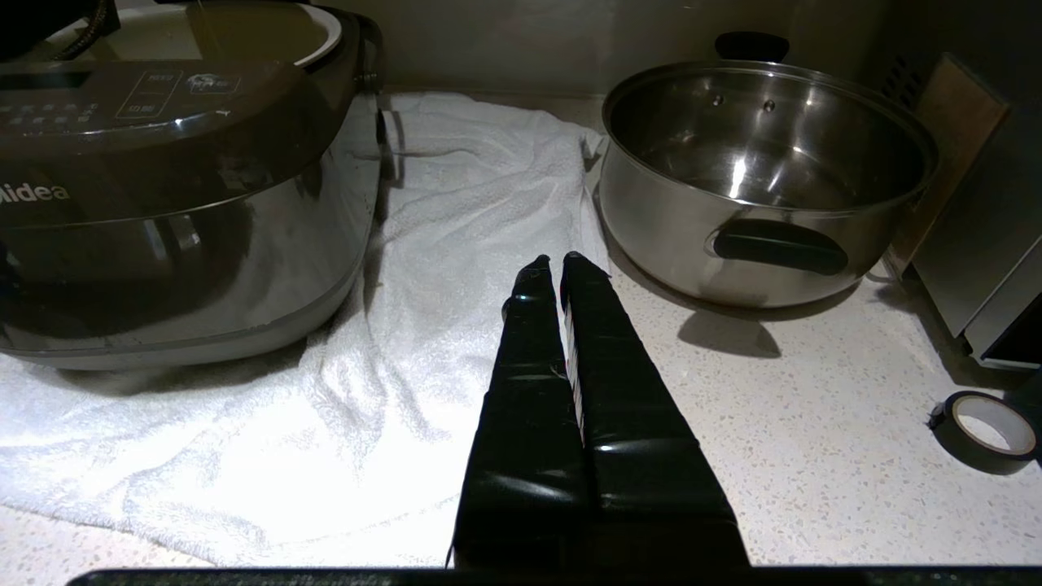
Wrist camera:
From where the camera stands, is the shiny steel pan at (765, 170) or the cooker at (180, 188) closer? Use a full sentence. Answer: Looking at the shiny steel pan at (765, 170) and the cooker at (180, 188), the camera sits closer to the cooker.
